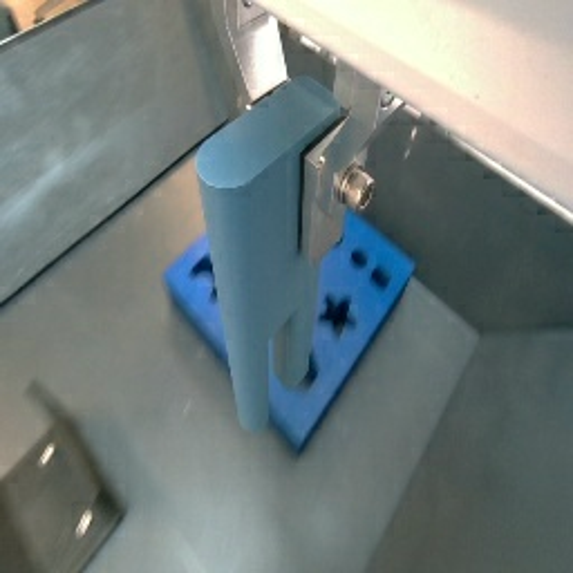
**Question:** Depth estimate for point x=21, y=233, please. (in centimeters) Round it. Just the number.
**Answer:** 47

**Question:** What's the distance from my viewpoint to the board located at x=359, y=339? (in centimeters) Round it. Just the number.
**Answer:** 40

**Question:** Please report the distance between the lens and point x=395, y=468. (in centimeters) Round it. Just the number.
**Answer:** 39

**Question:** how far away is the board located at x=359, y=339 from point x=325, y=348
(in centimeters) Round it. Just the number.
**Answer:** 4

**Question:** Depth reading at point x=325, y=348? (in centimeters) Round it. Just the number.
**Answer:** 40

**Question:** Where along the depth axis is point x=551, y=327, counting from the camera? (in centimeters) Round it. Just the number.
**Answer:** 40

